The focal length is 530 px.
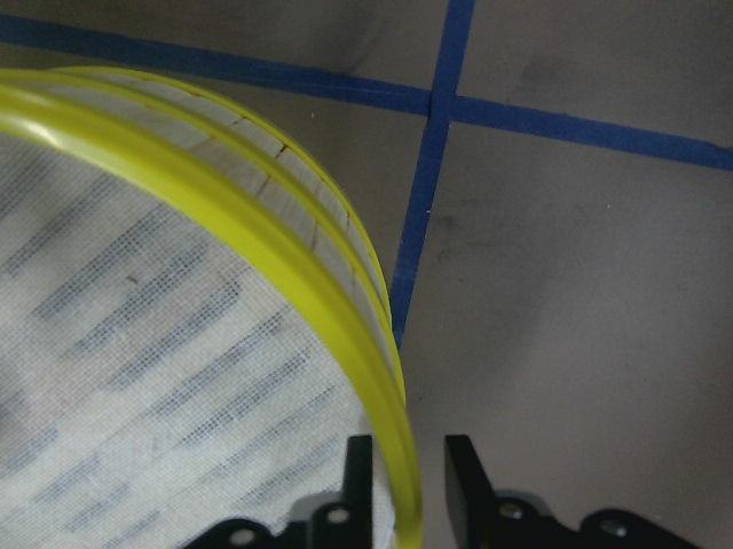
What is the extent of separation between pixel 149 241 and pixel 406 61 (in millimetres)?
124

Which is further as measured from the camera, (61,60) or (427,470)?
(427,470)

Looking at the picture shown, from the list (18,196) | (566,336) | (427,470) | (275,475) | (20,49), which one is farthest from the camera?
(427,470)

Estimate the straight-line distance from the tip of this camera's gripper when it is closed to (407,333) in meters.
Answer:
0.092

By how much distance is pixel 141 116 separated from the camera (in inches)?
4.44

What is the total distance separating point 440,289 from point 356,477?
4.74 inches

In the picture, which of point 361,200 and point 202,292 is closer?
point 202,292

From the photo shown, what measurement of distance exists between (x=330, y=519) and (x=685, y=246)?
20.4cm

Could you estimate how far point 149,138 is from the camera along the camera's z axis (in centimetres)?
10.1

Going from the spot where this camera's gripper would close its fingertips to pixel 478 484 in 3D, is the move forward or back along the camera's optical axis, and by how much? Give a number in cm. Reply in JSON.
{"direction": "back", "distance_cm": 3.3}

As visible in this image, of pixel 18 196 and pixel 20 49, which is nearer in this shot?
pixel 18 196

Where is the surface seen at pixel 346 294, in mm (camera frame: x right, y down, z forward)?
(-6, 5, 113)

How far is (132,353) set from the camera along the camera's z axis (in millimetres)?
146

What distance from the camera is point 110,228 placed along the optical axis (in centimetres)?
13.4

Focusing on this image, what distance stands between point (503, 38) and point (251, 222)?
149 millimetres

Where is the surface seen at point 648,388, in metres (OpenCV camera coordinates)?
(0.136, 0.058, 0.260)

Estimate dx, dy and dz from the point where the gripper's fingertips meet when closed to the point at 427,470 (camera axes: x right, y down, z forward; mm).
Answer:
(17, 43, 113)

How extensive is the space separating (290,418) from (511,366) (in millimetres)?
134

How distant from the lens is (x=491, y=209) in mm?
227

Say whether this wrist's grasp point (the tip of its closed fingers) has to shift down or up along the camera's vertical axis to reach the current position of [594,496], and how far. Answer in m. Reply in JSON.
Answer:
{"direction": "down", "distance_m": 0.061}

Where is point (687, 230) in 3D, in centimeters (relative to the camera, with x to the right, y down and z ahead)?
(13.9, -1.8, 23.3)

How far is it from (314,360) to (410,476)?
1.69 inches

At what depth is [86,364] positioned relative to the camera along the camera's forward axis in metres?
0.147

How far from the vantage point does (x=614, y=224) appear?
231 mm

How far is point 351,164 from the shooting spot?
0.716ft

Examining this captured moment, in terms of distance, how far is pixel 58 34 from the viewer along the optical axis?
7.80 inches

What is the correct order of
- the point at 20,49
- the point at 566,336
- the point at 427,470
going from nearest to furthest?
the point at 20,49 → the point at 566,336 → the point at 427,470
